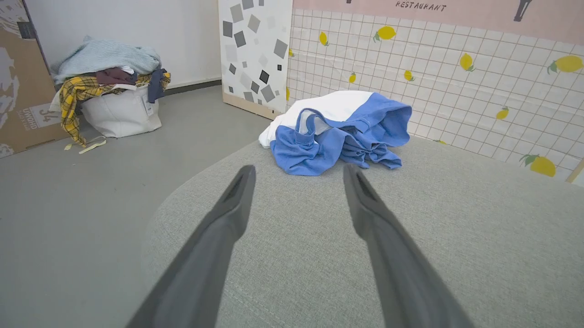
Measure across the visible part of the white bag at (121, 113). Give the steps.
Real size ≈ 21.4 cm
Edges: (117, 94), (126, 136)
Size in the image = √((126 − 117)² + (136 − 94)²) = 43 px
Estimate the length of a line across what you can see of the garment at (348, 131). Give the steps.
Real size ≈ 28.1 cm
Edges: (259, 139), (406, 126)
Size in the image = √((406 − 259)² + (139 − 126)²) = 148 px
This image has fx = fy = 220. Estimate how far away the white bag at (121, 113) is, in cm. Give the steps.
Depth = focal length × real size / size in the image = 220 × 21.4 / 43 = 109.5 cm
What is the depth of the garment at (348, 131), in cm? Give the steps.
Depth = focal length × real size / size in the image = 220 × 28.1 / 148 = 41.8 cm
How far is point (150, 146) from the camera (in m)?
1.078
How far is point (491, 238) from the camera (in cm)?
26.4
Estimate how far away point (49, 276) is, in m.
0.539
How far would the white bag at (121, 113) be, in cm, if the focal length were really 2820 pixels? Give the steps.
Depth = focal length × real size / size in the image = 2820 × 21.4 / 43 = 1403.4 cm
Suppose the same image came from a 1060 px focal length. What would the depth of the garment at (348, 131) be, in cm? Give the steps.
Depth = focal length × real size / size in the image = 1060 × 28.1 / 148 = 201.3 cm
